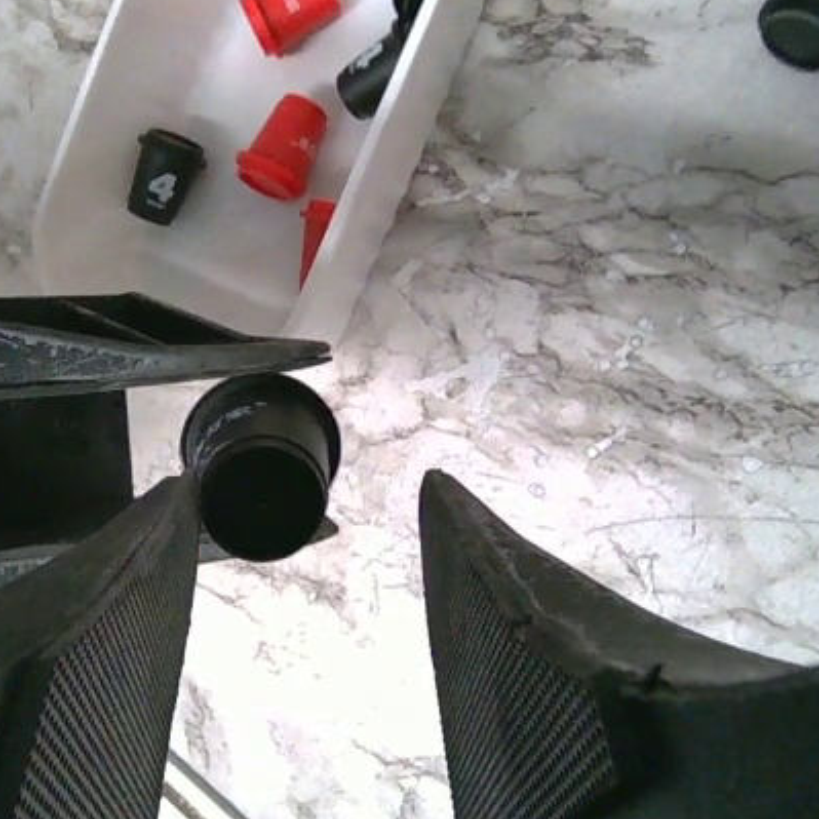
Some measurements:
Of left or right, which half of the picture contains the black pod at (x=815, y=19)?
right
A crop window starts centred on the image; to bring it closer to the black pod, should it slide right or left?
right
